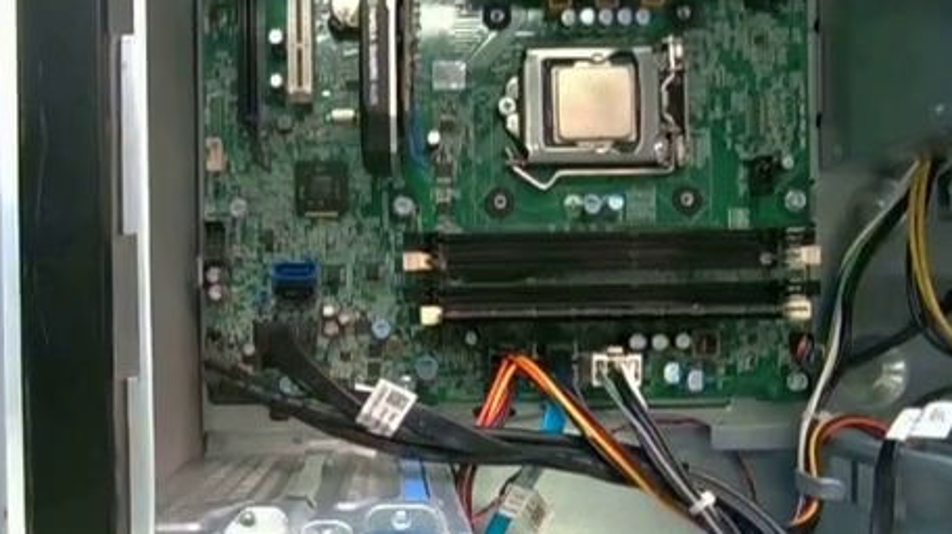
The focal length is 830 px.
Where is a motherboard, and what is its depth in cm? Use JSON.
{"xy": [508, 124], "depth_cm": 33.1}
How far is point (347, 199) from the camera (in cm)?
33.3
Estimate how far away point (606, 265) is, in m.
0.326
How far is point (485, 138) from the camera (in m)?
0.333
